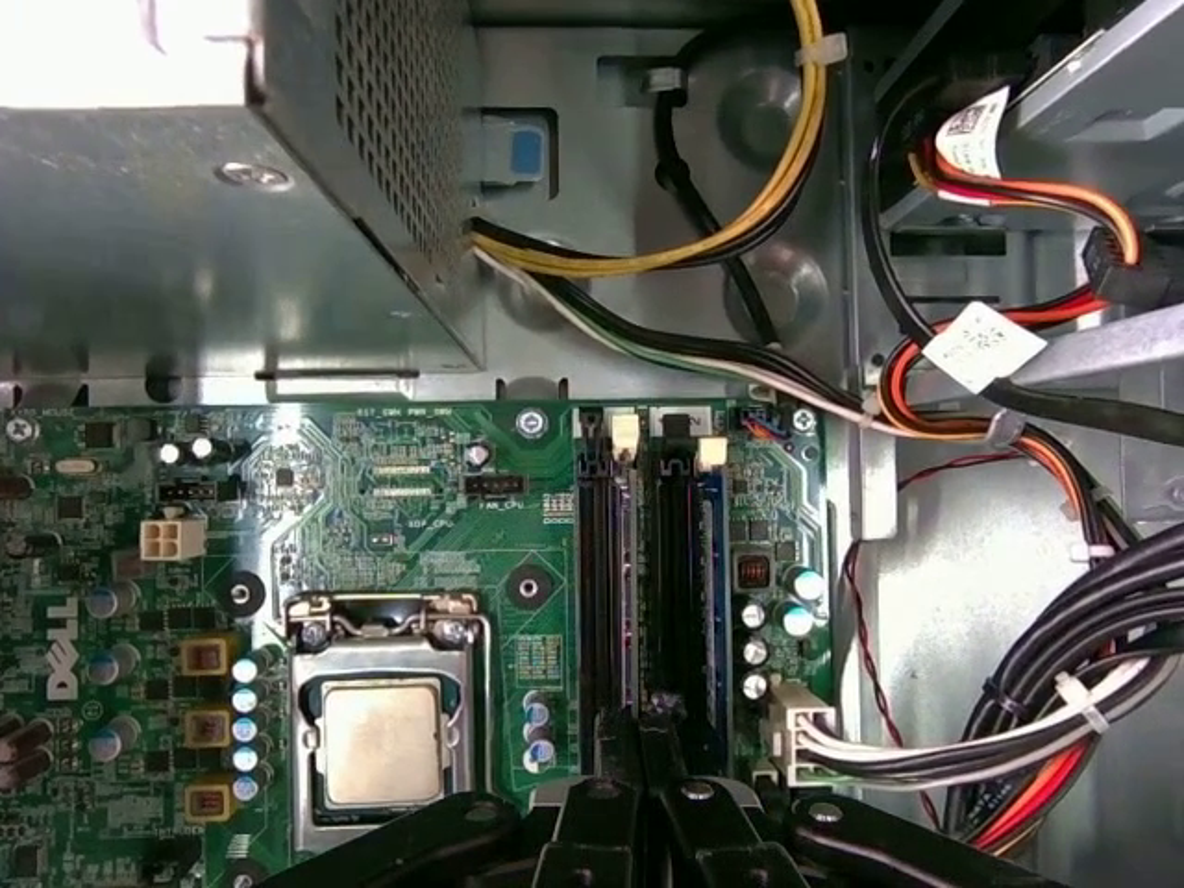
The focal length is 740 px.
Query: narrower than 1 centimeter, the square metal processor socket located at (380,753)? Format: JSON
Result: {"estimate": false}
